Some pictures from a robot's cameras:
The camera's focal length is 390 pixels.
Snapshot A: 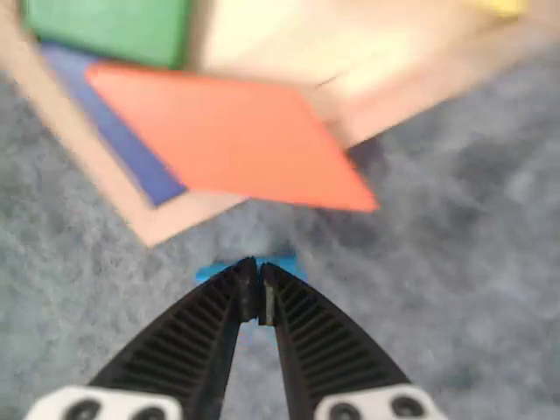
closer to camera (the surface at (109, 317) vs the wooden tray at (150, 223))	wooden tray at (150, 223)
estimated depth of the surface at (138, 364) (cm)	8.4
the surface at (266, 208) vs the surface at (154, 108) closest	surface at (154, 108)
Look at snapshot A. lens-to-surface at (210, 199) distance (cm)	11.3
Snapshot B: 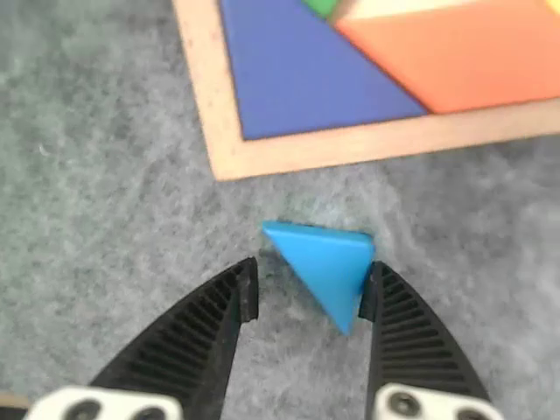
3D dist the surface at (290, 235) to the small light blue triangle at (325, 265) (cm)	1.5
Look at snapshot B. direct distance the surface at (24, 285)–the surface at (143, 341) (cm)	6.1
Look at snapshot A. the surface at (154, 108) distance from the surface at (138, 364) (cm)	5.8
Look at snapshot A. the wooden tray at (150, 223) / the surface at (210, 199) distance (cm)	2.0
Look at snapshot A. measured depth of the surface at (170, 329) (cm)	9.4
